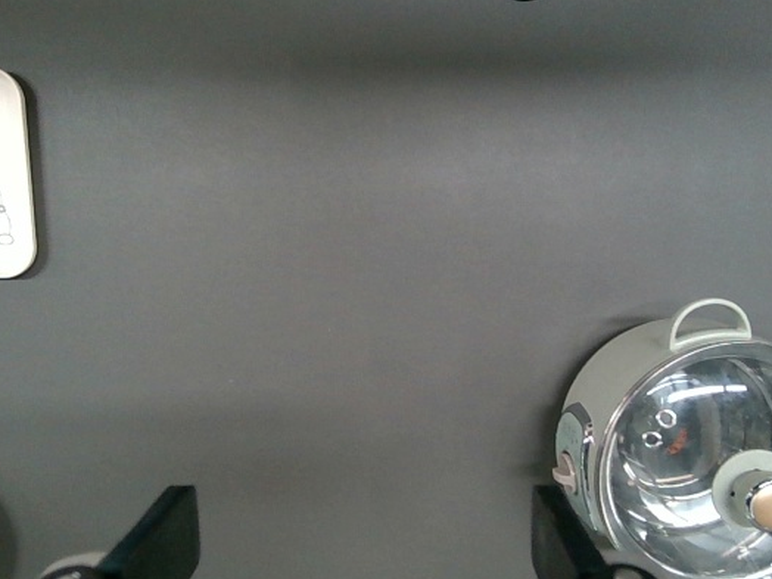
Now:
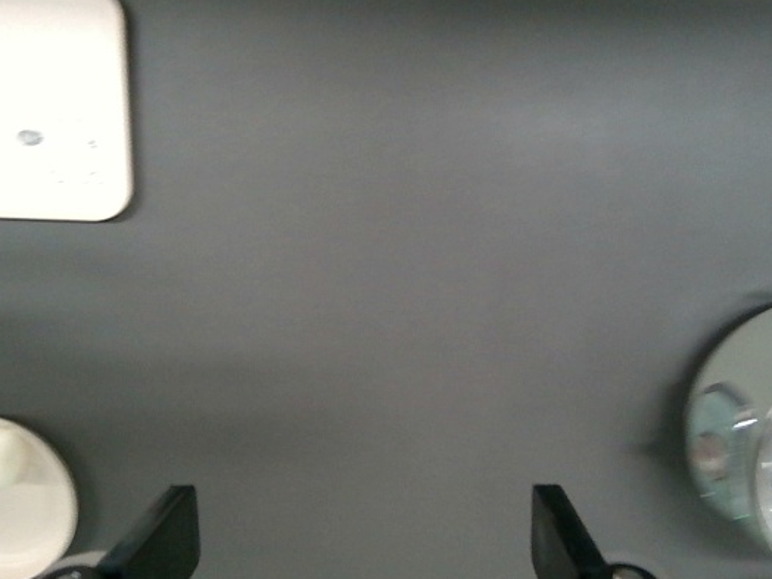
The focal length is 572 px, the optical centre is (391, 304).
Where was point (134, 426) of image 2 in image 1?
[47, 469]
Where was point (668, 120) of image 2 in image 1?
[518, 165]
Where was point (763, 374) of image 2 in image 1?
[604, 393]
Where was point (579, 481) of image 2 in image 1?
[468, 502]
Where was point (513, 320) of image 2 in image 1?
[393, 353]
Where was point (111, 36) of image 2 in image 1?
[13, 113]
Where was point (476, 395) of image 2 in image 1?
[364, 425]
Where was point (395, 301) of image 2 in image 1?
[283, 340]
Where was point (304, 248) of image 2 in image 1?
[196, 295]
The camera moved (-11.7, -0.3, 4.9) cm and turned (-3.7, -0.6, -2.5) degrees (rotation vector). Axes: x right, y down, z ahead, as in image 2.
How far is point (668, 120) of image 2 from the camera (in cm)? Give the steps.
Same point in image 1: (518, 165)
Lens distortion: small
Corrected for the turn = (518, 165) rotated by (3.7, 0.6, 2.5) degrees = (534, 131)
Parallax in x = 534 - 668 = -134 px
Pixels from centre = 534 - 391 = 143 px
Depth = (focal length · move right - pixels from centre · move ahead) / parallax = (572 · (-11.7) - 143 · 4.9) / (-134) = (-6692.4 - 700.7) / (-134) = -7393.1 / (-134) = 55.2 cm
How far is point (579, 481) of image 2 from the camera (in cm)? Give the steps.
Same point in image 1: (468, 502)
Lens distortion: small
Corrected for the turn = (468, 502) rotated by (3.7, 0.6, 2.5) degrees = (465, 465)
Parallax in x = 465 - 579 = -114 px
Pixels from centre = 465 - 391 = 74 px
Depth = (focal length · move right - pixels from centre · move ahead) / parallax = (572 · (-11.7) - 74 · 4.9) / (-114) = (-6692.4 - 362.6) / (-114) = -7055 / (-114) = 61.9 cm
